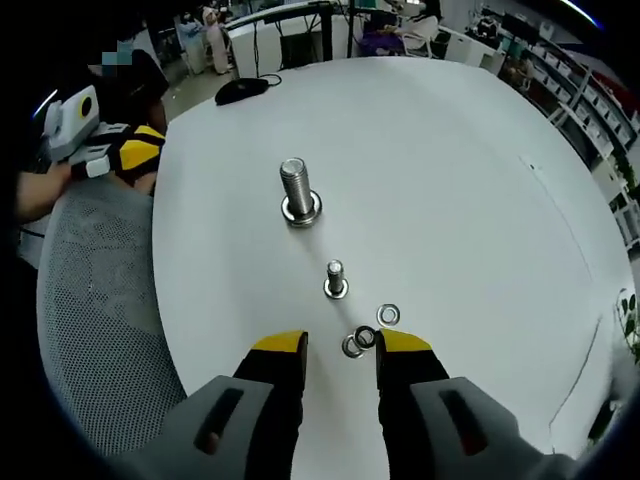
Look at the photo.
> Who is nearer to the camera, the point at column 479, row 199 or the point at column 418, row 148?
point at column 479, row 199
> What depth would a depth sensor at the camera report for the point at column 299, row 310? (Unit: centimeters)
16
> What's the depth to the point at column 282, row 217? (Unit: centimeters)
20
